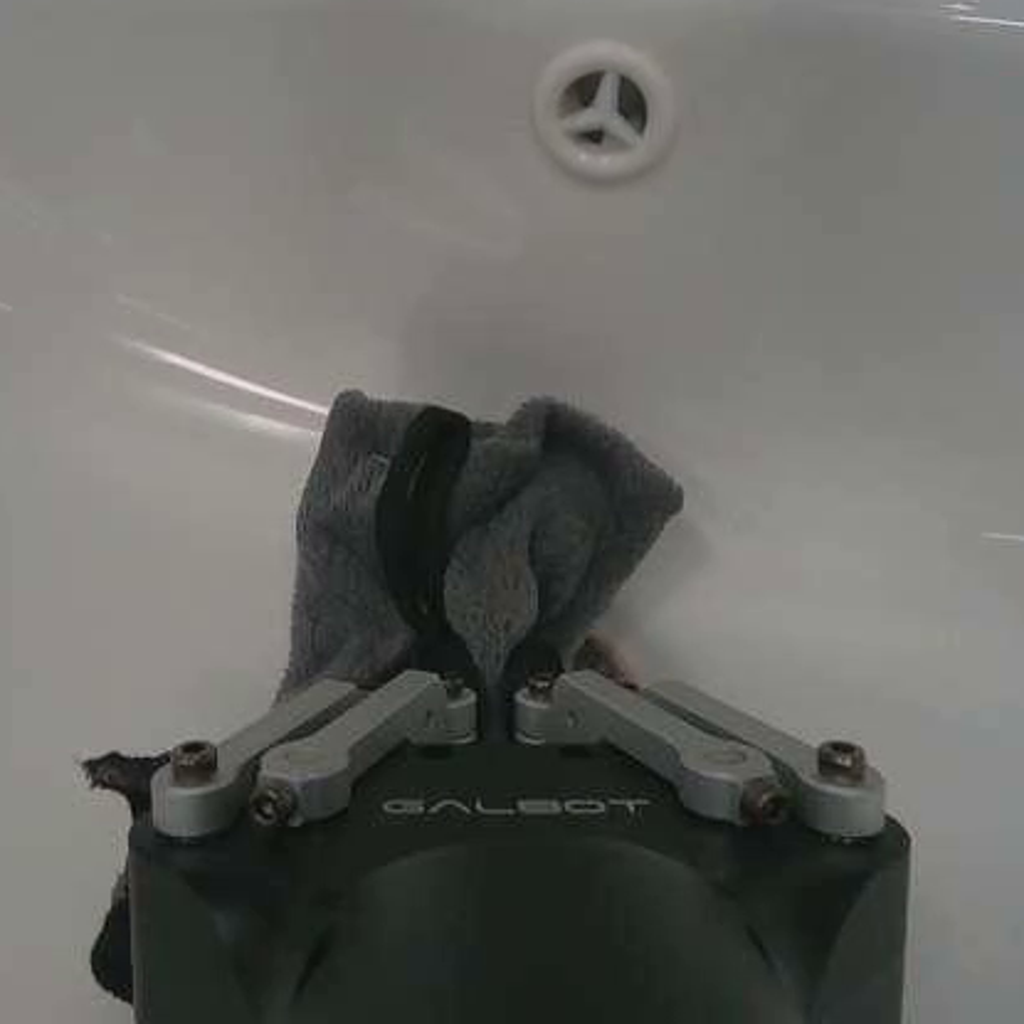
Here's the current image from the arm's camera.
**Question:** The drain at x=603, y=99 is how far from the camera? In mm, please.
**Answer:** Depth: 181mm.

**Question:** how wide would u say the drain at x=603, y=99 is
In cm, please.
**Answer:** Close to 2.6cm.

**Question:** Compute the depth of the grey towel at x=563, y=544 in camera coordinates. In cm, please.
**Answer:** That's 18.6cm.

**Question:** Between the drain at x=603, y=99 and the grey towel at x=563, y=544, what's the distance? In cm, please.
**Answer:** Approximately 8.6cm.

